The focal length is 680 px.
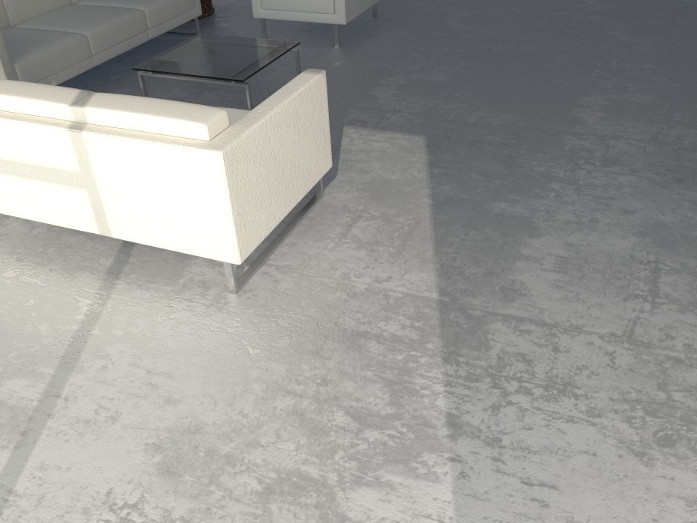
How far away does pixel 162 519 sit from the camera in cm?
175

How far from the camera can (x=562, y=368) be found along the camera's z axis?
212 cm

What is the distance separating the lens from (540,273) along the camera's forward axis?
2.53m

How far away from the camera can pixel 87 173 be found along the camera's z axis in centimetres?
245

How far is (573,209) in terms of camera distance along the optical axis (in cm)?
288

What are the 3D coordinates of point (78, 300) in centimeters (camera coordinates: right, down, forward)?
(-100, 15, 253)

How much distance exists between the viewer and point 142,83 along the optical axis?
419 centimetres

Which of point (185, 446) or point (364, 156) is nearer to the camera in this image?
point (185, 446)

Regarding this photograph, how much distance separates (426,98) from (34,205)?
226 cm

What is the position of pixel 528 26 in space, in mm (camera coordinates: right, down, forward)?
(1351, -1762, 5057)

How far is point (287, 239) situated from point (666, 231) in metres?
1.54

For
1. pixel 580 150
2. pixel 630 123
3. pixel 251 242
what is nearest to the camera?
pixel 251 242

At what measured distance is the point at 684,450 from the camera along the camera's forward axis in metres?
1.84

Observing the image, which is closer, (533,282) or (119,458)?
(119,458)

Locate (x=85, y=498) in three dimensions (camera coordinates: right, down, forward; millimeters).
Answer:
(-695, 627, 1816)

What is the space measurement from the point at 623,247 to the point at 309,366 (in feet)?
4.39

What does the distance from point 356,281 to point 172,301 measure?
0.68 m

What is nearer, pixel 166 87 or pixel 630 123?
pixel 630 123

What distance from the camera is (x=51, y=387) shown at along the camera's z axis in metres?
2.17

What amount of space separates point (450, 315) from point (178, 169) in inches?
41.2

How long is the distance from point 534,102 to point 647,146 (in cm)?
75

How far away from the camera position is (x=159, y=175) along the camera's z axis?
2311 millimetres

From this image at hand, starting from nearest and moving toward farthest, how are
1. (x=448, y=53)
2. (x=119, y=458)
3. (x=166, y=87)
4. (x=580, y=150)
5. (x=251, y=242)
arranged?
(x=119, y=458) → (x=251, y=242) → (x=580, y=150) → (x=166, y=87) → (x=448, y=53)
